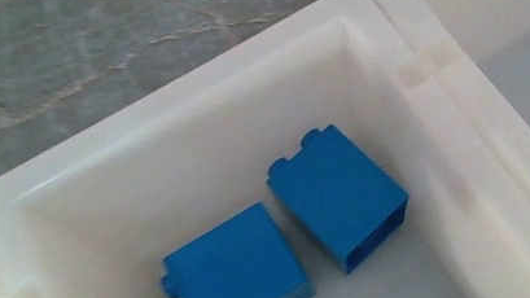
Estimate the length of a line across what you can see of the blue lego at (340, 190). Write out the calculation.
Real span: about 3.2 cm
Edges: (305, 226), (371, 160)
Span in pixels = sqrt((371 - 305)^2 + (226 - 160)^2) = 93 px
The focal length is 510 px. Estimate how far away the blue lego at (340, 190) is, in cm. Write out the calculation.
Distance from the camera = focal length * real span / span in pixels = 510 * 3.2 / 93 = 17.5 cm
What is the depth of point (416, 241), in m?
0.196
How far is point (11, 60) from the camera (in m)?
0.243
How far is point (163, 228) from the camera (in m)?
0.166
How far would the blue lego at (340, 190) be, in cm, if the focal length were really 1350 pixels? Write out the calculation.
Distance from the camera = focal length * real span / span in pixels = 1350 * 3.2 / 93 = 46.5 cm
